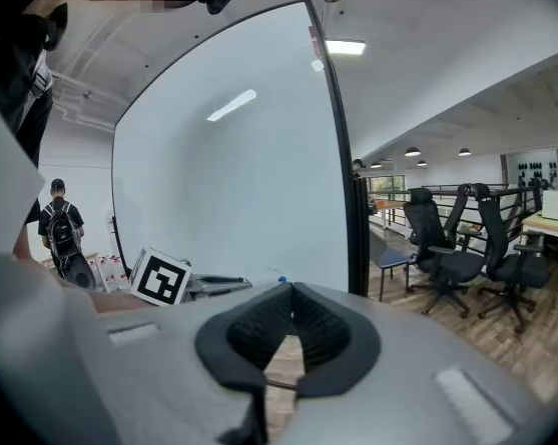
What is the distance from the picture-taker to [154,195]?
0.45 metres

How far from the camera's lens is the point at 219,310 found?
2.58 inches

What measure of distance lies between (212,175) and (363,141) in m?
4.46

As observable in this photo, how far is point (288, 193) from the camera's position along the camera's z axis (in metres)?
0.29

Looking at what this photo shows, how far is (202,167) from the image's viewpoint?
1.145 feet

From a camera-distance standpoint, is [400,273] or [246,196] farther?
[400,273]

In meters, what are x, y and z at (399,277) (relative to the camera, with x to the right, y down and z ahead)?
(1.472, 0.725, 1.505)

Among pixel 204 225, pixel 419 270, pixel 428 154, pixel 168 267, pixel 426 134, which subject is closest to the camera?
pixel 168 267

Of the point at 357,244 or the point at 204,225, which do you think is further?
the point at 204,225

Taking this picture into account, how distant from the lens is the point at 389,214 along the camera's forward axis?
3322mm

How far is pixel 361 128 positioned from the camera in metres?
3.15

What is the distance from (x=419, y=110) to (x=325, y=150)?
3.10 meters

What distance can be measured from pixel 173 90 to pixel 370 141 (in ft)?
14.05

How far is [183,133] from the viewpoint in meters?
0.35

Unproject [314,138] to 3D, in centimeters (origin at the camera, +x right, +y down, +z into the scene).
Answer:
(6.4, -15.7, 25.1)

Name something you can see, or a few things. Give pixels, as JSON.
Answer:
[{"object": "backpack", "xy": [59, 232]}]

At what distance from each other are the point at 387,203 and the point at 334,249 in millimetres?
3295

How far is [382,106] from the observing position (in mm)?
2286
